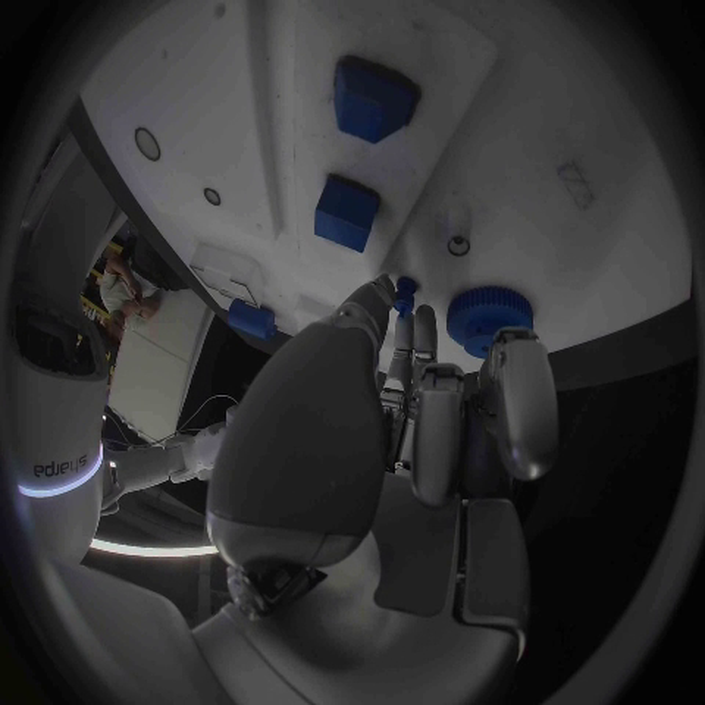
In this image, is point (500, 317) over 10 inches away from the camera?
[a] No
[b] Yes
a
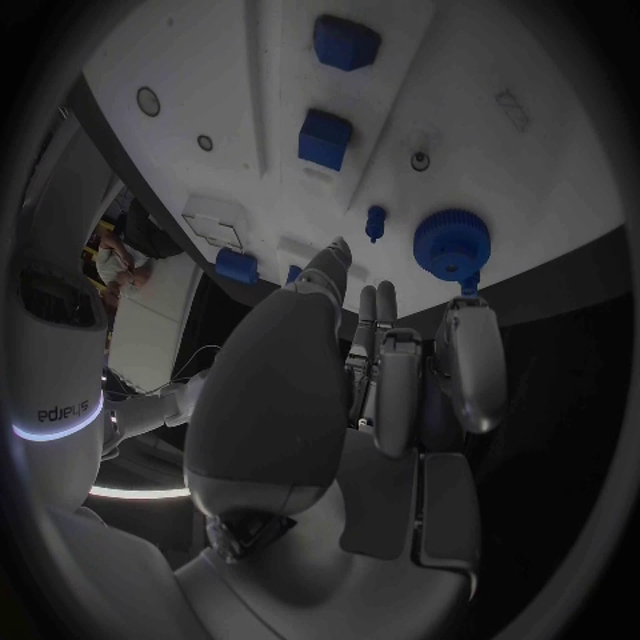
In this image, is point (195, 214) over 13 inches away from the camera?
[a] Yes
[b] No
b
